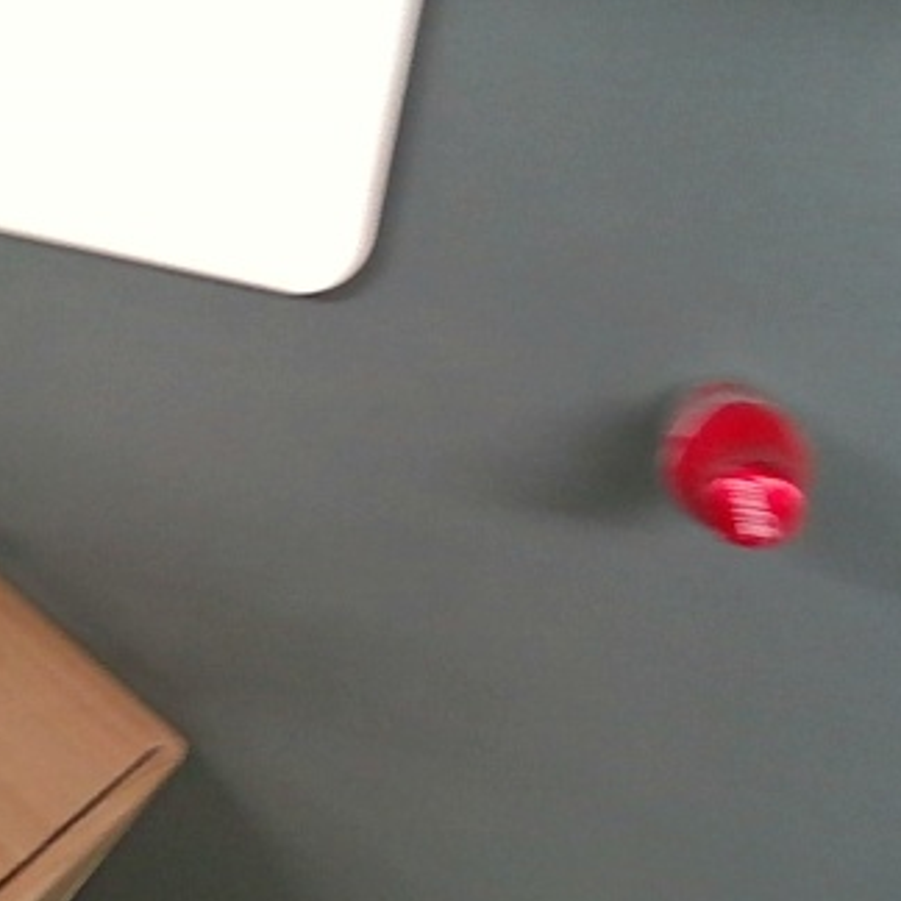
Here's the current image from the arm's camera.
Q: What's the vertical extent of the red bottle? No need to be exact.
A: ~18 cm.
